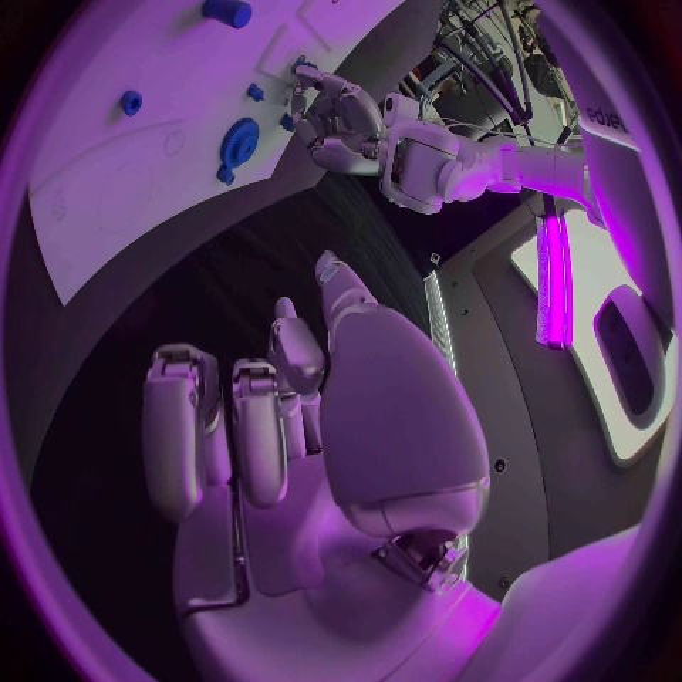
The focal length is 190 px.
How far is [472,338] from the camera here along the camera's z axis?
59.07 inches

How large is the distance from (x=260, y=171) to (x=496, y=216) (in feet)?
9.732

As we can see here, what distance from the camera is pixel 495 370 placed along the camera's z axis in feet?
3.898

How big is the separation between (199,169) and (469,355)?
1.877m

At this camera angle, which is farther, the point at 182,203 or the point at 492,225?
the point at 492,225

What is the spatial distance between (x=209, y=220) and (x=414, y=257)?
284.7 centimetres

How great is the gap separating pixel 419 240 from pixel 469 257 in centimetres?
73.4

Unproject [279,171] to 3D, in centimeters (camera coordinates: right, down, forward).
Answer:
(-13.2, -31.8, 37.1)

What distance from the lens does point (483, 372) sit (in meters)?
1.260

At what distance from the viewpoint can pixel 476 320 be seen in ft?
5.074

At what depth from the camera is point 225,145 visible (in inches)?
6.57

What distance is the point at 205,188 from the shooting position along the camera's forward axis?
0.199 m

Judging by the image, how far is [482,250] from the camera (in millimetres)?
1886

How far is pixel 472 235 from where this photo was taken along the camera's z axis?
6.861 feet

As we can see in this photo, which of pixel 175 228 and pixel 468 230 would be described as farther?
pixel 468 230

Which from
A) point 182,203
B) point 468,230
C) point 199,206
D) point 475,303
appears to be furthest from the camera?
point 468,230

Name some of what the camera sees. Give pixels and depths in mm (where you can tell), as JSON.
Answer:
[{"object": "gear", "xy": [237, 144], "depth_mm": 175}, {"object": "board", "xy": [128, 172]}]

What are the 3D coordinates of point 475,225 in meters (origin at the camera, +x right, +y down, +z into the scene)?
(1.890, -1.253, 2.009)
